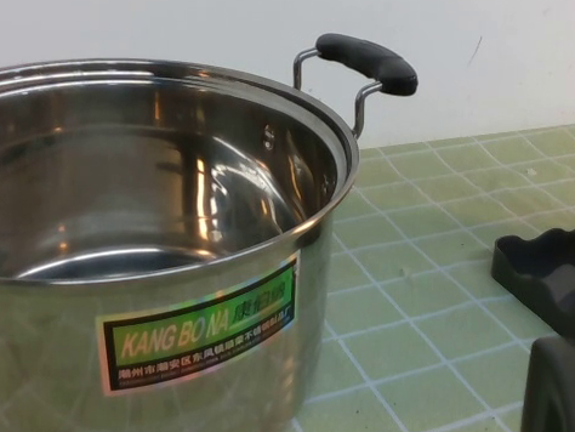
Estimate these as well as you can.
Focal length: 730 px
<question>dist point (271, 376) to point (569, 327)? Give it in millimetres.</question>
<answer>Around 209 mm.</answer>
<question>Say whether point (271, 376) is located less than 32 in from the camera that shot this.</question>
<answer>Yes.</answer>
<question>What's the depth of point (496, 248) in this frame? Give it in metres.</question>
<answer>Around 0.504 m.</answer>
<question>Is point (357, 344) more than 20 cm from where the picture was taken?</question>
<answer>Yes.</answer>
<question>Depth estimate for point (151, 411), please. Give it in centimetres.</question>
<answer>Around 30.2 cm.</answer>
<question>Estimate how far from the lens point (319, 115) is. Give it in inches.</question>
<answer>Around 15.6 in.</answer>
